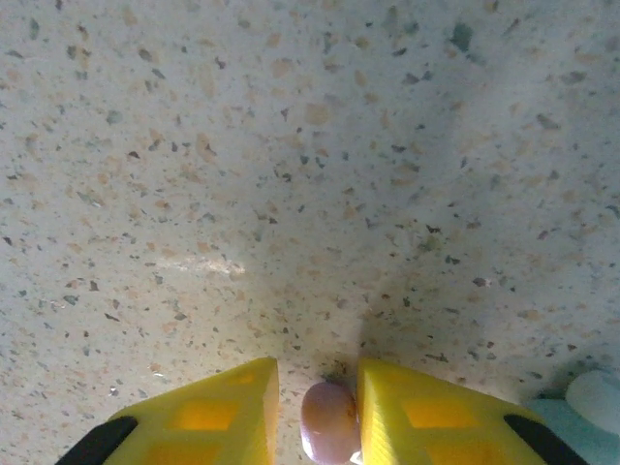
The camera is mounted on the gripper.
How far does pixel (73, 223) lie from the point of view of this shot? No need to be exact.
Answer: It's about 4in away.
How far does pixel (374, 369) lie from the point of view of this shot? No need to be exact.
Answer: It's about 3in away.
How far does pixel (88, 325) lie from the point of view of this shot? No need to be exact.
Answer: It's about 4in away.
